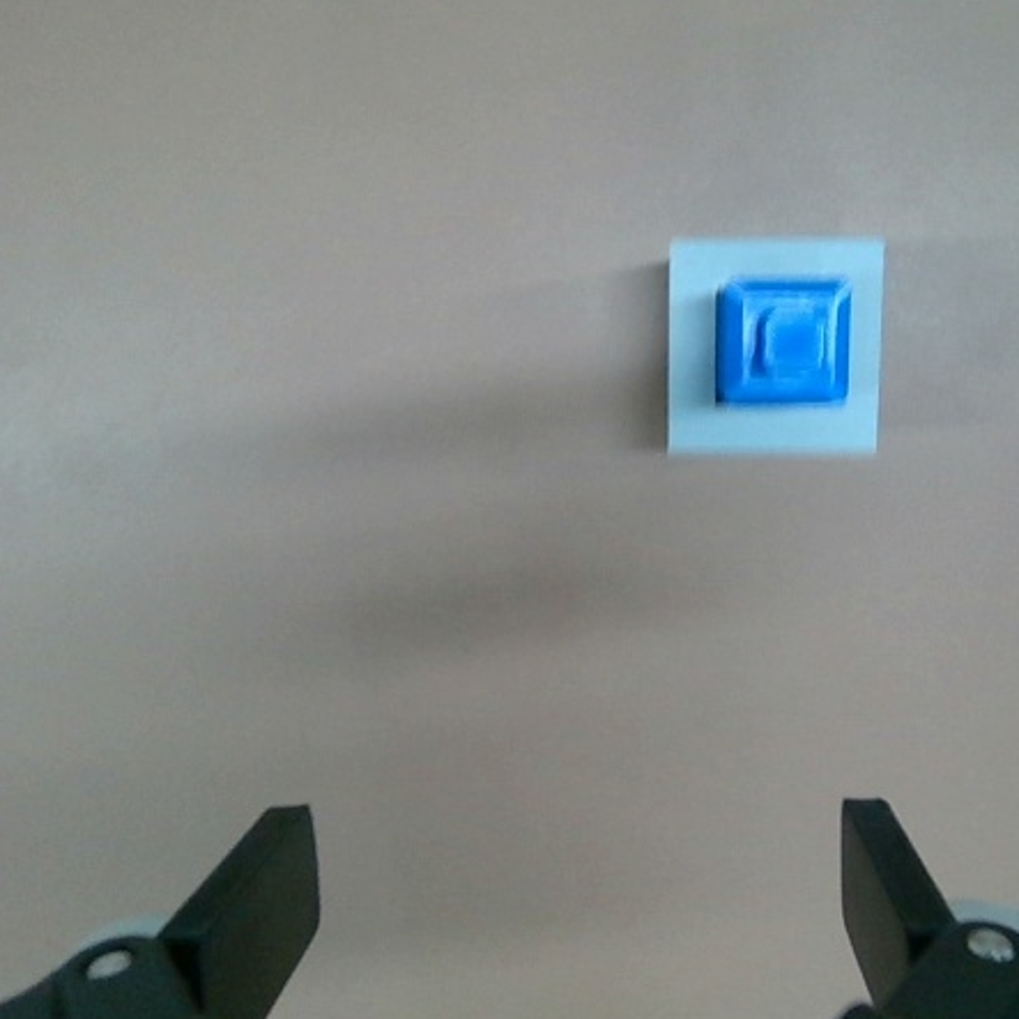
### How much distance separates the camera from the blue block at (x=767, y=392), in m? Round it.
Roughly 0.36 m.

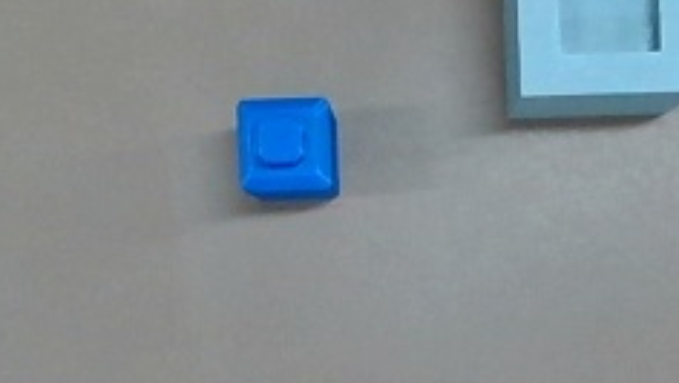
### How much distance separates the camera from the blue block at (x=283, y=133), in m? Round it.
Roughly 0.55 m.

